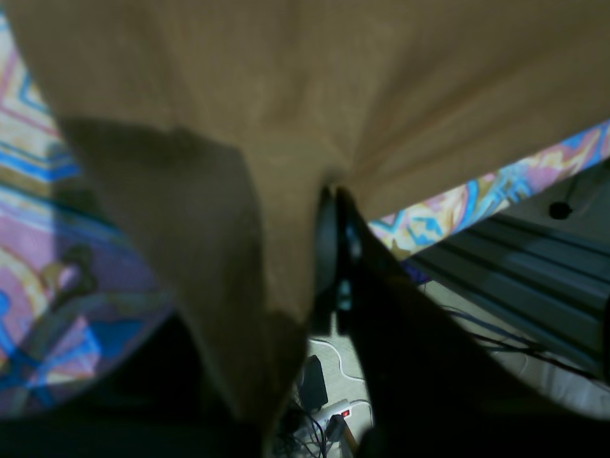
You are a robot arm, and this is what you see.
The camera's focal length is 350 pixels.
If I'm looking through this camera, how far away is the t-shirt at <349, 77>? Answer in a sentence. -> I'd say 0.110 meters.
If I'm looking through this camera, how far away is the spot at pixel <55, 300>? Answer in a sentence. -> I'd say 0.103 meters.
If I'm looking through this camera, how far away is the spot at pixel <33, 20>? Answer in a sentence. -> I'd say 0.083 meters.
